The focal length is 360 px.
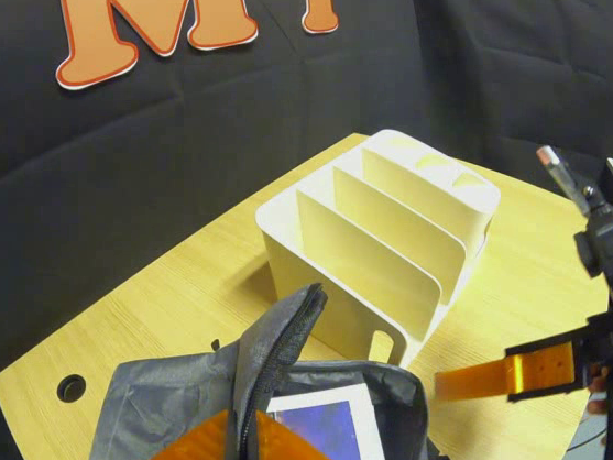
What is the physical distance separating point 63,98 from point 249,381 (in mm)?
452

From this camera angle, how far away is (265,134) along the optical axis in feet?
2.371

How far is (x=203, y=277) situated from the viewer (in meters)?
0.590

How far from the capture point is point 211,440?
0.319 ft

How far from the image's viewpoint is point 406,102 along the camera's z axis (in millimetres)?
1203

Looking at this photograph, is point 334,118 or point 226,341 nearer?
point 226,341

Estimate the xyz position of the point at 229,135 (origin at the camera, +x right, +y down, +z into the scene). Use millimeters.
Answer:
(-137, -205, 633)

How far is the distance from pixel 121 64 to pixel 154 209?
0.290m

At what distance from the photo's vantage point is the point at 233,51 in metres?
0.551

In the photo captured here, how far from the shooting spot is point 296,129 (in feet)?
2.647

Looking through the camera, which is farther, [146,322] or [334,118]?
[334,118]

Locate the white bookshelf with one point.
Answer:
[379, 228]

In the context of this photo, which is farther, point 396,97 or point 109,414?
point 396,97

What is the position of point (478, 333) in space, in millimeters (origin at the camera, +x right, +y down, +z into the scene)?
(266, 163, 464)

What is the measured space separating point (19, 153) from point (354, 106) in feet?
2.826

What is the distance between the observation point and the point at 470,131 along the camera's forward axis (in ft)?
4.081

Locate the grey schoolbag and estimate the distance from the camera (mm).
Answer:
(161, 394), 365 mm

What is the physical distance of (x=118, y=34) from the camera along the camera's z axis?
36.6cm

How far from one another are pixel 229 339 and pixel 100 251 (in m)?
0.273
